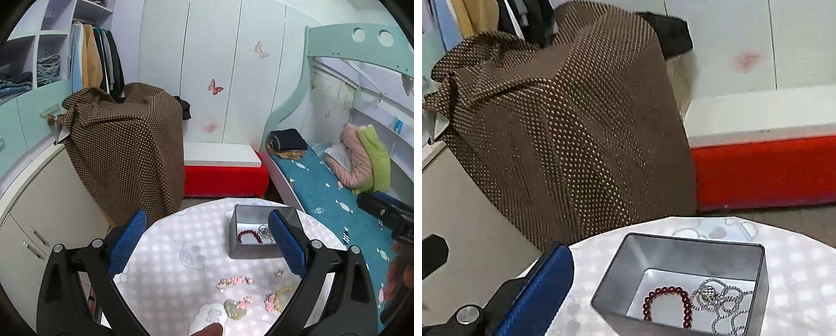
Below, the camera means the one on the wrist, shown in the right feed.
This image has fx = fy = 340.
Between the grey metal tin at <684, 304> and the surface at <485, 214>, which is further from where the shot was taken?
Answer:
surface at <485, 214>
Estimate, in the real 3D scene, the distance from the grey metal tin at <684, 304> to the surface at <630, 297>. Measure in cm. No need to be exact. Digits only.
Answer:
6
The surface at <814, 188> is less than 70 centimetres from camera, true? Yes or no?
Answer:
no
